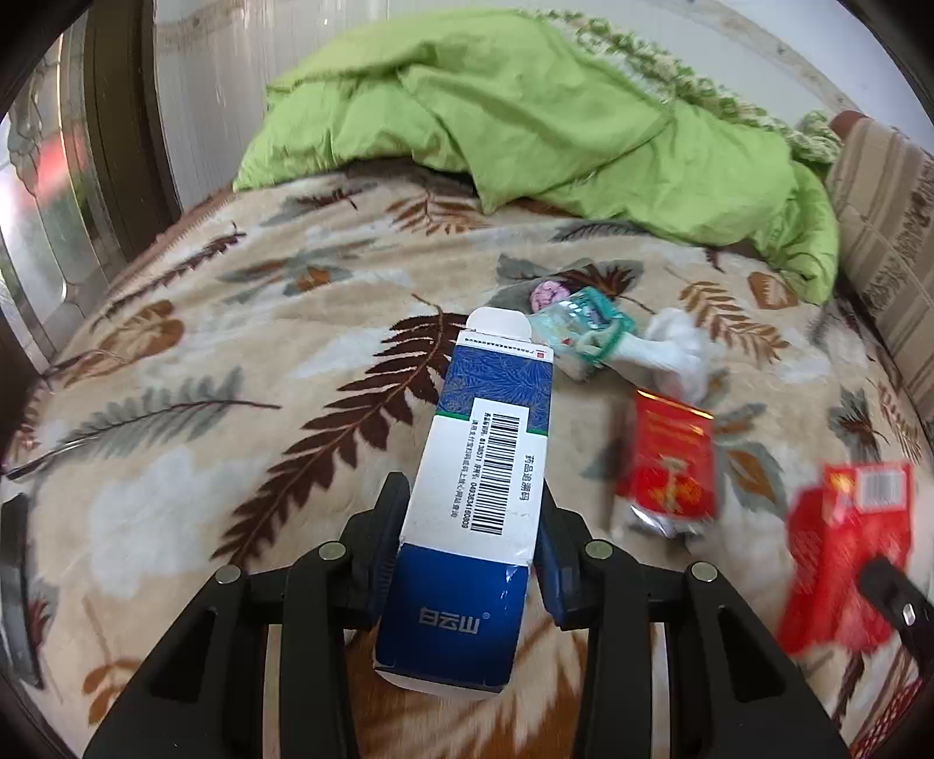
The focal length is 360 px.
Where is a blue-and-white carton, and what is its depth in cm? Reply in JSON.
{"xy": [452, 618], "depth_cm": 7.5}
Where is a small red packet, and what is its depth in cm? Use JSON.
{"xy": [666, 480], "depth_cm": 15.9}
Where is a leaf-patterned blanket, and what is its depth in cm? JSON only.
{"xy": [241, 396], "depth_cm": 19.6}
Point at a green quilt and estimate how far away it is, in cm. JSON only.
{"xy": [565, 111], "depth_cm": 34.9}
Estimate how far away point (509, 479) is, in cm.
9.5
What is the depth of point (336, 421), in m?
0.19
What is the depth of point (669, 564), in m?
0.14
